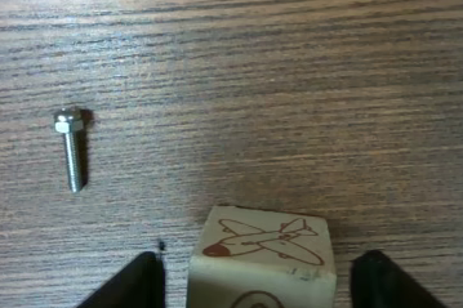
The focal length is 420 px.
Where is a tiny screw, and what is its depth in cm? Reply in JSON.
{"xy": [68, 124], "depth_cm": 10.8}
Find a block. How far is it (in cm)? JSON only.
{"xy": [261, 269], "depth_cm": 8.3}
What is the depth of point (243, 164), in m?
0.112
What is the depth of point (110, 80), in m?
0.111
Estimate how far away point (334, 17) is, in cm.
10.5
